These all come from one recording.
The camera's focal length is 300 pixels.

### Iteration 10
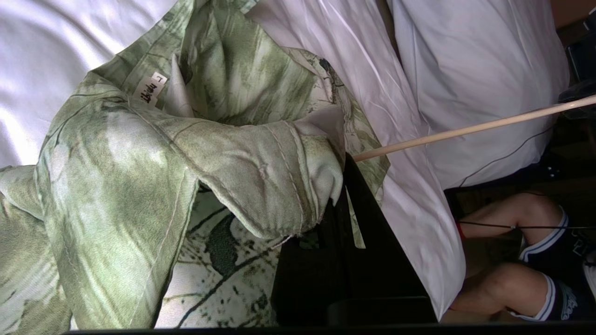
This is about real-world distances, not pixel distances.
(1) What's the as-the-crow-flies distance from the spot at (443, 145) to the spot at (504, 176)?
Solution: Close to 0.264 m.

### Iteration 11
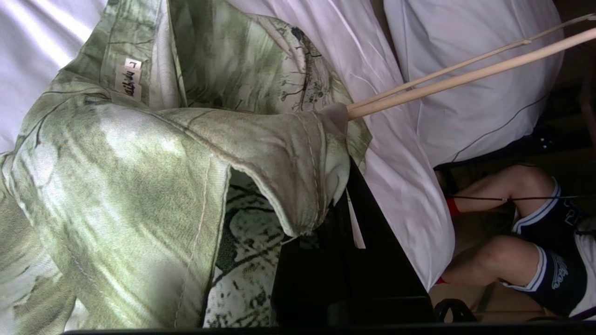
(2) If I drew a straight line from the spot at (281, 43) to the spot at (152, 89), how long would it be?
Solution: About 0.160 m apart.
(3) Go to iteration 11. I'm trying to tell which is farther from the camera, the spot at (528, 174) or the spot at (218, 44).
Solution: It would be the spot at (528, 174).
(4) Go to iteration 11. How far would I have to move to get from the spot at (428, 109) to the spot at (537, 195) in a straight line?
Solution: Close to 0.534 m.

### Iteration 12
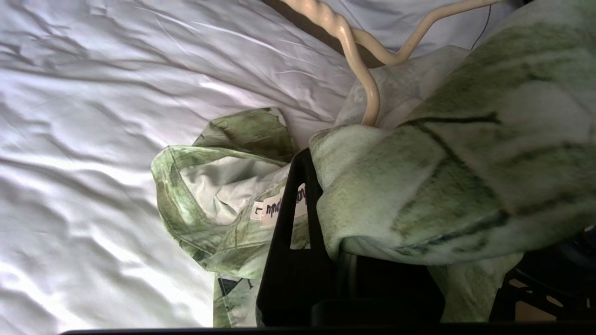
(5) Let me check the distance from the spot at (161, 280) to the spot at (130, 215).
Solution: 0.083 m or so.
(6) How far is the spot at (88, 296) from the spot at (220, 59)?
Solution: I'd say 0.361 m.
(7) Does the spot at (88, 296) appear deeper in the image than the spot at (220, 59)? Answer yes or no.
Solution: No.

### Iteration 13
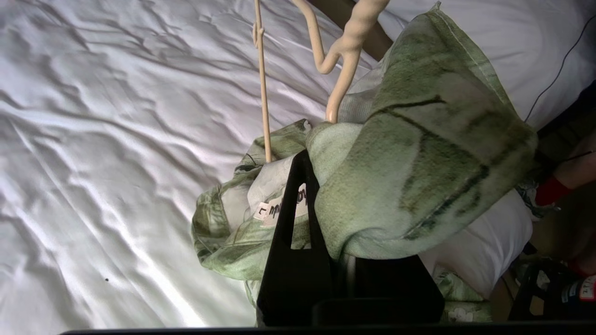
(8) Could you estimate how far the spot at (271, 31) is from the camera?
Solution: Estimated at 0.562 m.

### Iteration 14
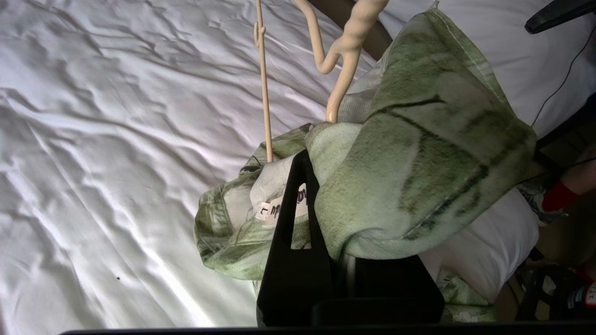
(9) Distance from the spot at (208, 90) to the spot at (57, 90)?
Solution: Best guess: 0.199 m.
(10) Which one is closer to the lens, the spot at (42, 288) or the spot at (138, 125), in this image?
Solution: The spot at (42, 288) is closer to the camera.
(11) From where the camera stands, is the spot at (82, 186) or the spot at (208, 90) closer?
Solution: The spot at (82, 186) is the nearer one.
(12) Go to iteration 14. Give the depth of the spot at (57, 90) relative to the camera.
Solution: It's 0.409 m away.
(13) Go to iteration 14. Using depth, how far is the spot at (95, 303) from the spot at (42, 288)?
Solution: roughly 0.055 m
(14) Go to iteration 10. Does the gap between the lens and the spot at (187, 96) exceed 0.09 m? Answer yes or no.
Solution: Yes.
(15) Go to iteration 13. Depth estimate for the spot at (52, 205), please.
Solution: Around 0.337 m.
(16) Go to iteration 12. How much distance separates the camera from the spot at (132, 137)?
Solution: Looks like 0.376 m.
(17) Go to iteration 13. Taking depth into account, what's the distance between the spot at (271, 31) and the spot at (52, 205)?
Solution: Best guess: 0.438 m.
